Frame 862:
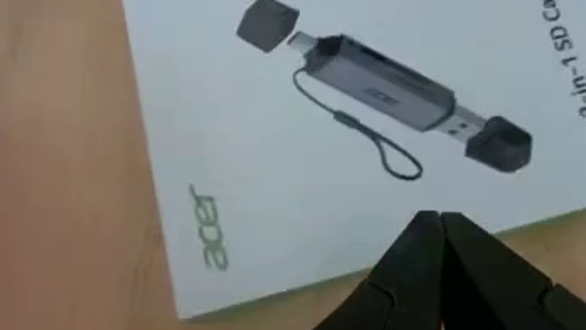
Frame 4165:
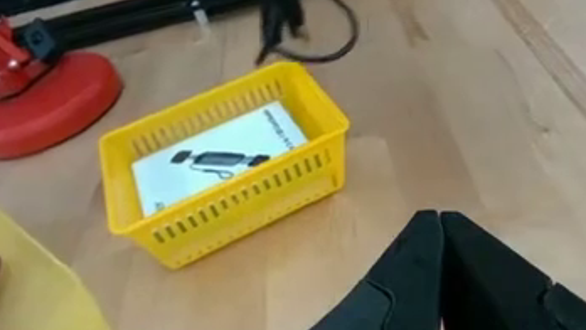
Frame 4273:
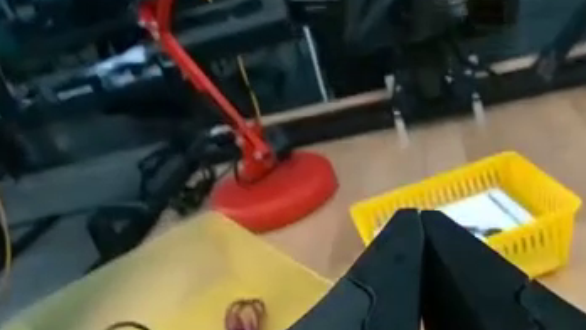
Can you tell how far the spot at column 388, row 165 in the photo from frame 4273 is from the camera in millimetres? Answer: The spot at column 388, row 165 in the photo from frame 4273 appears at a camera distance of 642 millimetres.
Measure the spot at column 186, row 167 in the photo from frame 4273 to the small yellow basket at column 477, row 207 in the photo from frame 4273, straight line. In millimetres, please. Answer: From the spot at column 186, row 167 in the photo from frame 4273 to the small yellow basket at column 477, row 207 in the photo from frame 4273 it is 472 millimetres.
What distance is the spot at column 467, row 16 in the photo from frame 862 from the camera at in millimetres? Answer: The spot at column 467, row 16 in the photo from frame 862 lies at roughly 131 millimetres from the camera.
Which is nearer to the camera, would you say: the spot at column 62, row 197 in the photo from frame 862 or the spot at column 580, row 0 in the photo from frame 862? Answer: Of the spot at column 62, row 197 in the photo from frame 862 and the spot at column 580, row 0 in the photo from frame 862, nearest the camera position is the spot at column 580, row 0 in the photo from frame 862.
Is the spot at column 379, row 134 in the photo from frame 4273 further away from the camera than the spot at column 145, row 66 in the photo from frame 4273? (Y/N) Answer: N.
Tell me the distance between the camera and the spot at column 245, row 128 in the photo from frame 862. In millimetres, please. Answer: The distance from the camera to the spot at column 245, row 128 in the photo from frame 862 is 130 millimetres.
